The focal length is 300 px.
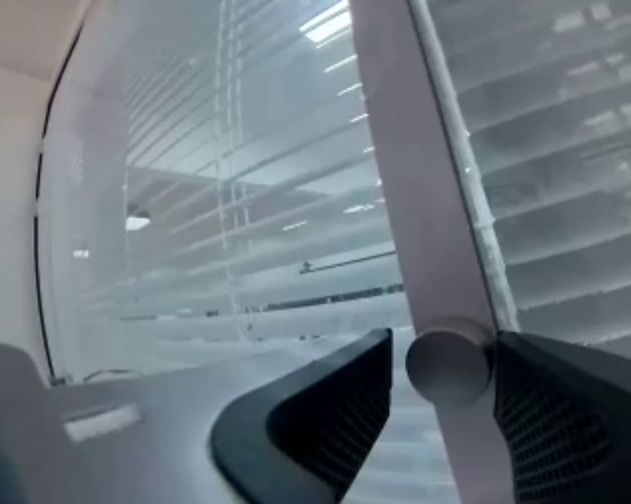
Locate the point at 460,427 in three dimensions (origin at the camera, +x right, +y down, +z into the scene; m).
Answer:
(0.051, 0.072, 0.105)

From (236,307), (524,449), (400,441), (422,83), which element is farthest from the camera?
(236,307)

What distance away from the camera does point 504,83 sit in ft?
0.337

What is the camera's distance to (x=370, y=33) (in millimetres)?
126

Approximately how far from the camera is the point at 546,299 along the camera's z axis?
0.101 m

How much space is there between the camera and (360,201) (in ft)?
0.542

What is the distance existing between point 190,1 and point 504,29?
0.381 m

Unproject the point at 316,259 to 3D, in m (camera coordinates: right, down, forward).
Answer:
(0.000, 0.004, 0.187)

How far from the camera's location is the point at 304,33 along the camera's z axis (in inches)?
7.49

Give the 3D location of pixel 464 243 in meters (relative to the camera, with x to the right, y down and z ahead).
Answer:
(0.052, -0.002, 0.099)

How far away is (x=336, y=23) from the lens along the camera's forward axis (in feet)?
0.570

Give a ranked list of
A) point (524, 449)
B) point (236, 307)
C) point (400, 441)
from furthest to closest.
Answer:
point (236, 307), point (400, 441), point (524, 449)

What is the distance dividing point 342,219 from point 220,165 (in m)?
0.131

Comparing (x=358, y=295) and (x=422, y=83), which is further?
(x=358, y=295)

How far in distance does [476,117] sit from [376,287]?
0.332 ft

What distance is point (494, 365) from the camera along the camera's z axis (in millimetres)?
91

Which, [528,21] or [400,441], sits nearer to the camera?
[528,21]

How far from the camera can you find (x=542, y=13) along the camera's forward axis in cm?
8.4

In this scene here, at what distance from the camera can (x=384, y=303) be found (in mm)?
159

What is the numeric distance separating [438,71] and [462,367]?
5.29 inches

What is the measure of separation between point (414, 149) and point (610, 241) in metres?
0.090

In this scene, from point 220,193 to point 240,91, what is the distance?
8.2cm

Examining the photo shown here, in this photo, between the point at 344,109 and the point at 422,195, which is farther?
the point at 344,109
